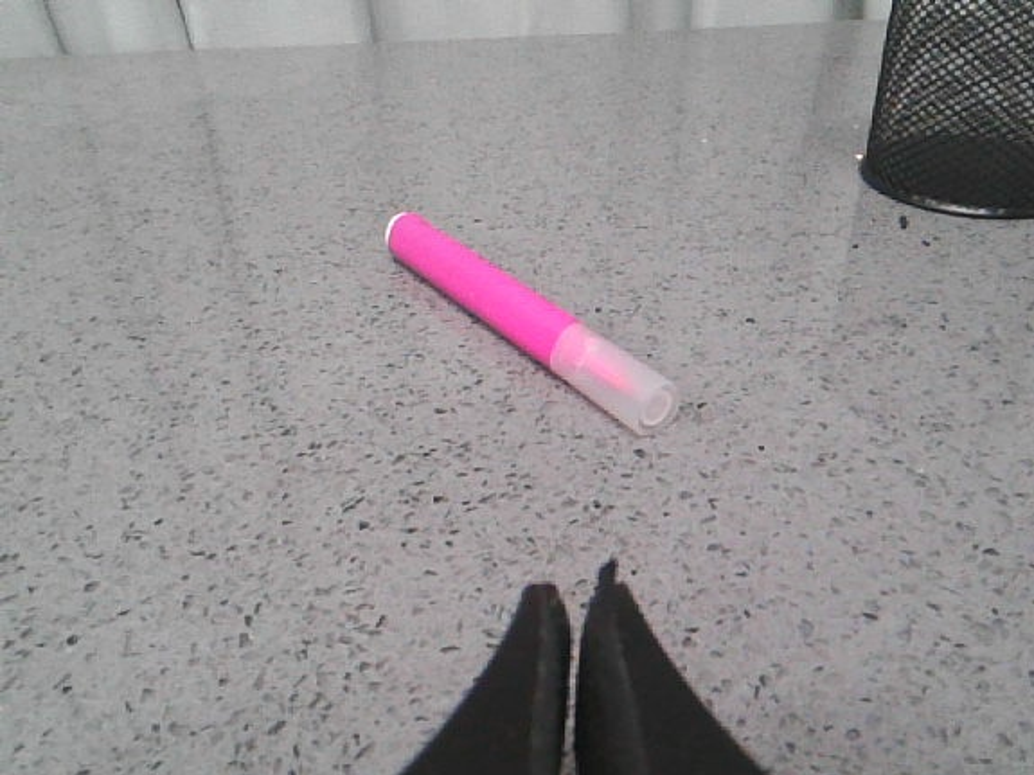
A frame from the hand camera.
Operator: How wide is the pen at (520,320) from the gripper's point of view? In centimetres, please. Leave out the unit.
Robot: 1.6
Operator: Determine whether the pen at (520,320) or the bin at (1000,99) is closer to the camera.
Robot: pen
